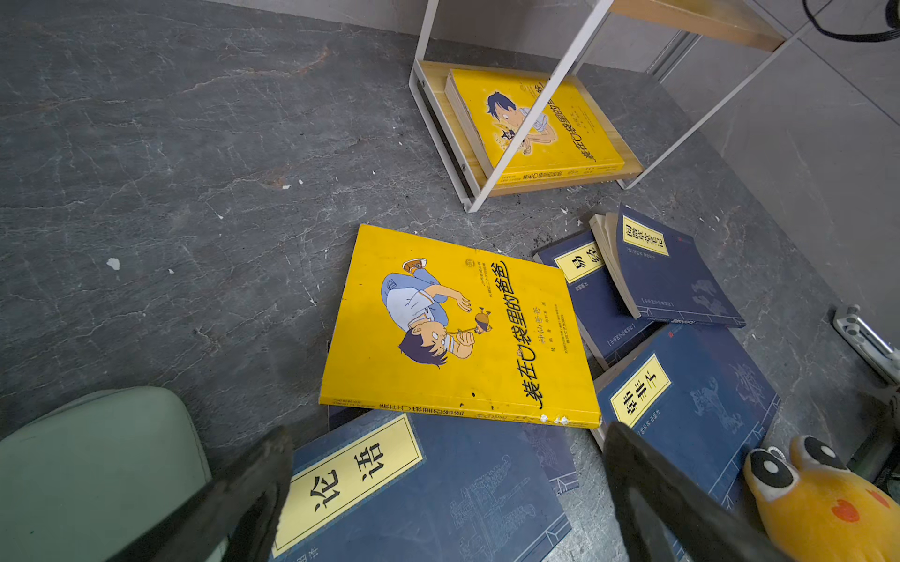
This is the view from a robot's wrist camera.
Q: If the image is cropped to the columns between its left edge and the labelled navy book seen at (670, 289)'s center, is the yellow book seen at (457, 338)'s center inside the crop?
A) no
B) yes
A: B
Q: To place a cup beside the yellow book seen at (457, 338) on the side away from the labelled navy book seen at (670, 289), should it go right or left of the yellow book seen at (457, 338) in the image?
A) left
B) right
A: A
